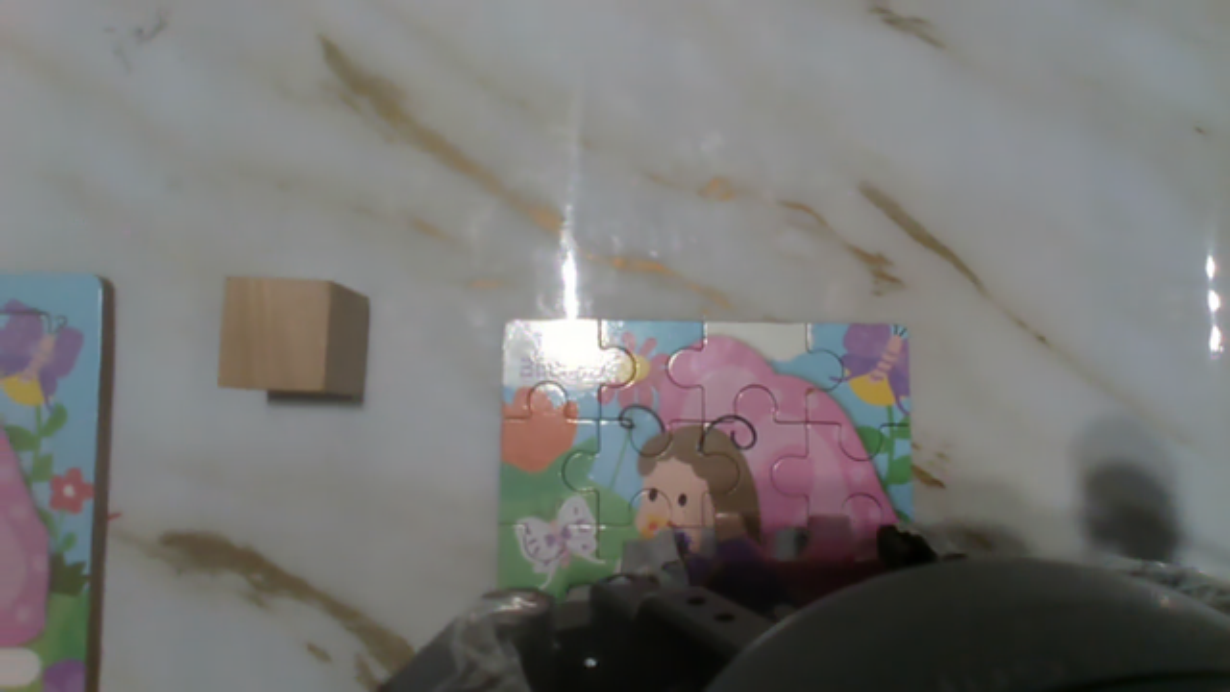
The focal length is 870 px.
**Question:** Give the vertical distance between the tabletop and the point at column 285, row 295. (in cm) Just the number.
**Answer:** 2.9

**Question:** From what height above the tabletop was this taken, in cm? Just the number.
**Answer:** 26.0

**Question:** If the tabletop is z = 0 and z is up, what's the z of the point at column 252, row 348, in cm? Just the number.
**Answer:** 2.9

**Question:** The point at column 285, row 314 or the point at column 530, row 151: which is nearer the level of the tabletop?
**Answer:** point at column 530, row 151

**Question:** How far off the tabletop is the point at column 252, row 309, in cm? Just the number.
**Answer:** 2.9

